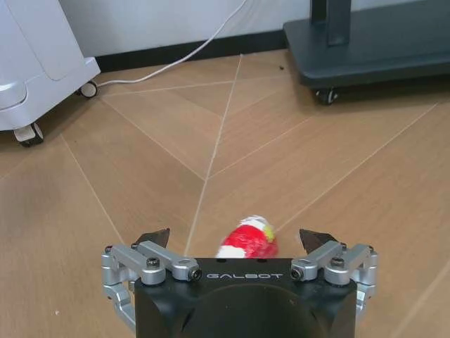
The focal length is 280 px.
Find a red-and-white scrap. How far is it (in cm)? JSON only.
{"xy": [248, 241], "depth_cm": 25.4}
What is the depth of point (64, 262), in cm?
33.3
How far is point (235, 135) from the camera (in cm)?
50.4
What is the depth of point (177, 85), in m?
0.77
